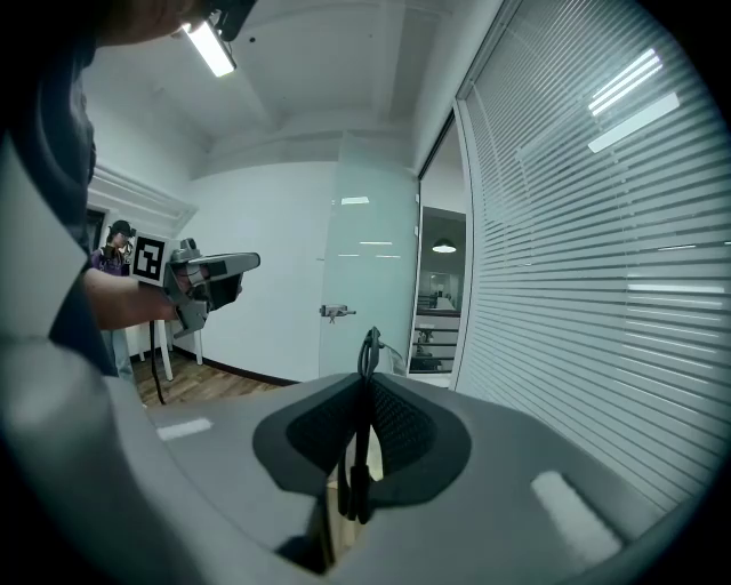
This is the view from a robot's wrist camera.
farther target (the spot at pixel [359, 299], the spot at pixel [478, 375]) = the spot at pixel [359, 299]
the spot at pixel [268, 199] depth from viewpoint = 1.57 metres
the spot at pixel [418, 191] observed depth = 1.51 metres
